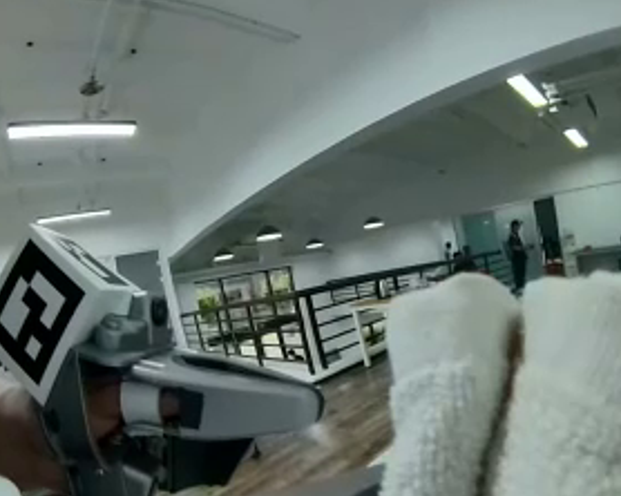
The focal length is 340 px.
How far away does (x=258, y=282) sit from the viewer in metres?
6.687

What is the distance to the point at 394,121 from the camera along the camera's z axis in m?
2.457

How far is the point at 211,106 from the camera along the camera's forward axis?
4819 millimetres

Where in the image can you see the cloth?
(528,463)

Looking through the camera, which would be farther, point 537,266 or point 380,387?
point 537,266

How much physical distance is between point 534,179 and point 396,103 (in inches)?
170.56

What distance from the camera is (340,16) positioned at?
2.783 metres

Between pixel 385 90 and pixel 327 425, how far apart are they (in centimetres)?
251.9

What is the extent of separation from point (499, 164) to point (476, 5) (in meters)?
4.560

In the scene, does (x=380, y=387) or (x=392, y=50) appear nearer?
(x=392, y=50)

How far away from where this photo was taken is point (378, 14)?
2.435 metres

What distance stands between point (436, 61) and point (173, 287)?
254.37 inches

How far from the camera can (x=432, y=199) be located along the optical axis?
5787 mm

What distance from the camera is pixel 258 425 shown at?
17.9 cm

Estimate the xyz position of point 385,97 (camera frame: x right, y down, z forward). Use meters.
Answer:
(0.463, -1.096, 2.383)

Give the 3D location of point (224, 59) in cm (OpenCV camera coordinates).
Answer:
(-104.1, -199.4, 377.6)

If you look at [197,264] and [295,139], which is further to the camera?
[197,264]

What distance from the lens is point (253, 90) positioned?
3.976 m
